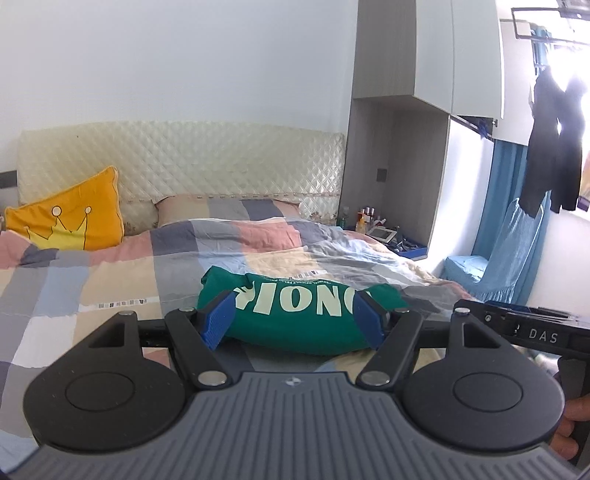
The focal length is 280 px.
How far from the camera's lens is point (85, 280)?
65.6 centimetres

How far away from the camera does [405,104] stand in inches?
51.65

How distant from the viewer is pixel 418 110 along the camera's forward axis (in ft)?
4.647

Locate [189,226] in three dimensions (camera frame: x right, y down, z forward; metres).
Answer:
(-0.388, -0.020, 0.974)

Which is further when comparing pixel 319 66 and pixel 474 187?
pixel 474 187

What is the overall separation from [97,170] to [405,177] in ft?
5.605

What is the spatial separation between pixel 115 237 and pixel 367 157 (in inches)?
57.00

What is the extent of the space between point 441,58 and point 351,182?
92.4cm

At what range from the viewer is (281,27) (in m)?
1.222

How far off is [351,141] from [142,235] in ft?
4.034

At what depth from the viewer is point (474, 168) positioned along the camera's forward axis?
1.543m

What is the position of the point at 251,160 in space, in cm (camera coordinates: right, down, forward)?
(-21.1, -34.8, 131.5)

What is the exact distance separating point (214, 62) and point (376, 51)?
2.833ft

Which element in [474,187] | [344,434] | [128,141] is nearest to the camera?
[344,434]

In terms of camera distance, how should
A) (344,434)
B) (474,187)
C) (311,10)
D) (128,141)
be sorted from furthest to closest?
1. (474,187)
2. (311,10)
3. (128,141)
4. (344,434)

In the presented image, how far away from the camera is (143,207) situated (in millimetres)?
1122

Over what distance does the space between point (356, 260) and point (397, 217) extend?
862 mm

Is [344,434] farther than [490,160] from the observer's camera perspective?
No

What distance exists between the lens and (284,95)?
4.500 feet

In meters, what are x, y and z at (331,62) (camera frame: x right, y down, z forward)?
(0.216, -0.997, 1.416)

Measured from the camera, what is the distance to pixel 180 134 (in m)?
1.140

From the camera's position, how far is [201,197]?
1222 mm
